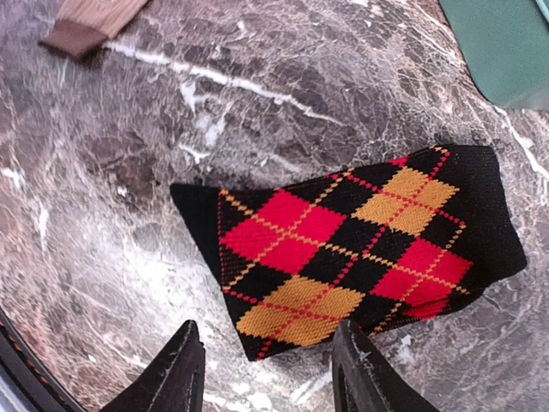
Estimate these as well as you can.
**Suppose two grippers wait at opposite side edges of the image. Which one, right or left, has the longer reach to the argyle sock at (393, 244)?**
left

**If the tan sock at (87, 23) were pushed a little toward the right edge of the frame, would it get farther from the centre?**
no

**Would the argyle sock at (393, 244) be left of centre in a horizontally flipped copy of this image?**
yes

